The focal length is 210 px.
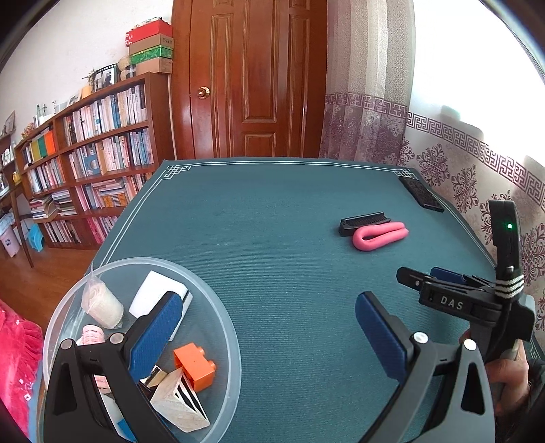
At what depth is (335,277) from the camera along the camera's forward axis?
0.786 feet

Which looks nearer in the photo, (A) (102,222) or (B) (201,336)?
(B) (201,336)

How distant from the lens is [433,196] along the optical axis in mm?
414

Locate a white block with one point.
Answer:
[153, 296]

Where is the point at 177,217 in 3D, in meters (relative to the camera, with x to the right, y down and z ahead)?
(-0.152, -0.025, 0.325)

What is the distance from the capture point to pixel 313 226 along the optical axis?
1.032 feet

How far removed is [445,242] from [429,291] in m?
0.256

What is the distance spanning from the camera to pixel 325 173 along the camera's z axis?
0.472 metres

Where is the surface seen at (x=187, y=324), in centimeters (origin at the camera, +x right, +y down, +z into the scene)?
(-8.0, 9.0, 18.3)

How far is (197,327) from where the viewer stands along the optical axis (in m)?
0.181

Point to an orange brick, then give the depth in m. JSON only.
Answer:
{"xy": [195, 365], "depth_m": 0.126}

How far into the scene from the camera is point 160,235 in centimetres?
29.0

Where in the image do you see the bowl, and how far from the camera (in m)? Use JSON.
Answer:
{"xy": [225, 327], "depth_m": 0.154}

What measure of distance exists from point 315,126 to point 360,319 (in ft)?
3.883

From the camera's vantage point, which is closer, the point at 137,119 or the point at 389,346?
the point at 389,346

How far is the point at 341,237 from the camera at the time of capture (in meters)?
0.297

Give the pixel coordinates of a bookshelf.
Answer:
(92, 153)

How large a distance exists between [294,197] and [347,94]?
0.456 metres

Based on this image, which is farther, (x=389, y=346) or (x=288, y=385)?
(x=288, y=385)

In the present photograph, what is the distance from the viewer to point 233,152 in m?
1.130

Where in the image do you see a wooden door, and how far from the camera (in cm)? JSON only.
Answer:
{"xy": [249, 78], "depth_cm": 88.0}

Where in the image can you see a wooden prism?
[179, 402]

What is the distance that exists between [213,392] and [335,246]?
0.232 metres
